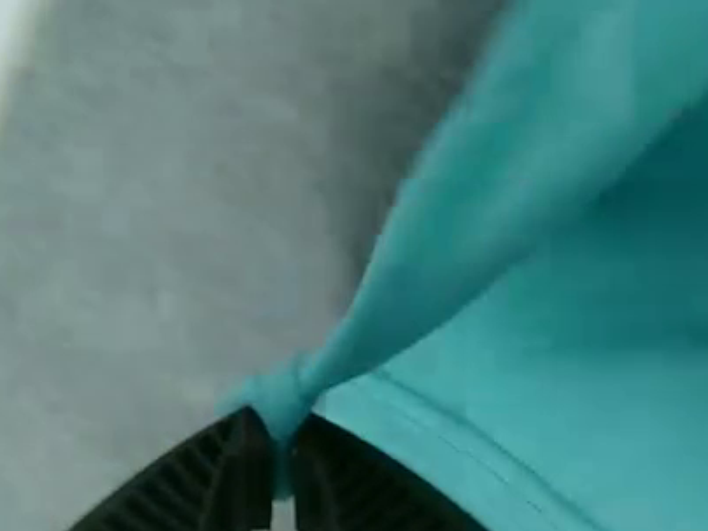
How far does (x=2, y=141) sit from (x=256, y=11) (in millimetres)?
120

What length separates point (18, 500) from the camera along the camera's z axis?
0.969 ft

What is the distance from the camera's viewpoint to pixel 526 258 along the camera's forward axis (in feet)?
0.64

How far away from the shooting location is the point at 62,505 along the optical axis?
0.28m

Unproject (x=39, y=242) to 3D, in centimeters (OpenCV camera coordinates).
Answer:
(-11.6, -0.8, 28.9)

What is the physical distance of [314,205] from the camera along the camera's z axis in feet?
0.78

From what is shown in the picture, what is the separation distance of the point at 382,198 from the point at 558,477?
89mm

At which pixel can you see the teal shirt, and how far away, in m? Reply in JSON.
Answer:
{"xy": [607, 311], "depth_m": 0.189}

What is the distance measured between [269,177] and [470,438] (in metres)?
0.10

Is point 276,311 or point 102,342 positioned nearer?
point 276,311

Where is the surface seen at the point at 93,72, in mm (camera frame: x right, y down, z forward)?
(-91, -68, 277)

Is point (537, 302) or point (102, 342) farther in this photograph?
point (102, 342)

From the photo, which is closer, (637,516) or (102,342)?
(637,516)

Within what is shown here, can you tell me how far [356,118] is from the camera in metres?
0.23

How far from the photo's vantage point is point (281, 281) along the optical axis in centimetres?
24.3

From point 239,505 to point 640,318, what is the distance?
11.1 cm

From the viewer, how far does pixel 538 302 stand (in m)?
0.19

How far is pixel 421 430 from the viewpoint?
0.677ft
